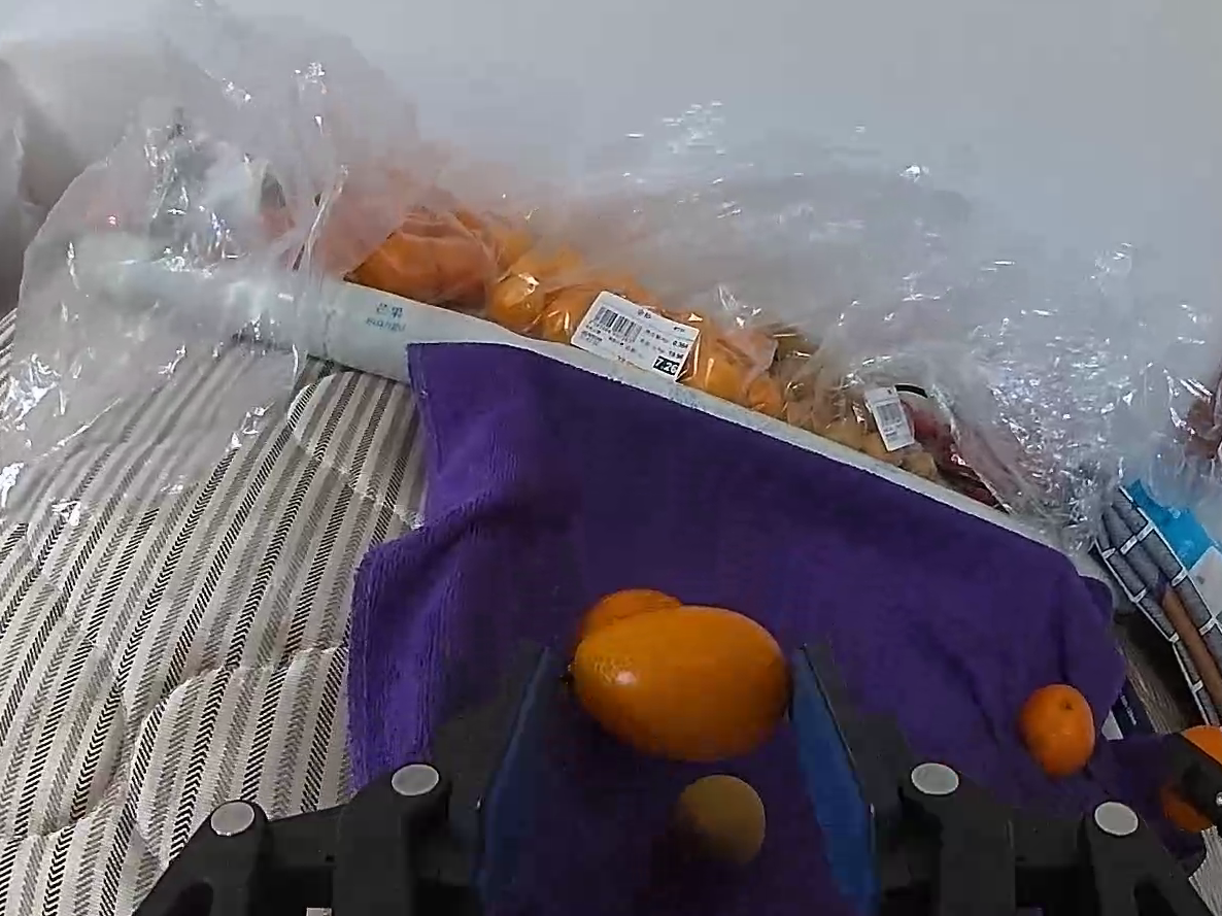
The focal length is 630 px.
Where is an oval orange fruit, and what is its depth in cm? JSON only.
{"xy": [683, 683], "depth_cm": 11.1}
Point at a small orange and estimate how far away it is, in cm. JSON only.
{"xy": [1058, 728], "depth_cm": 21.2}
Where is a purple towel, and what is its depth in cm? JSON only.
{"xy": [683, 503], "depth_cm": 25.3}
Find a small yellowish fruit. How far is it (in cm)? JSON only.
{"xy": [719, 817], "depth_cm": 14.4}
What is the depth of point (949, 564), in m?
0.303
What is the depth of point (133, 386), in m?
0.177
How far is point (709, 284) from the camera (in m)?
0.344
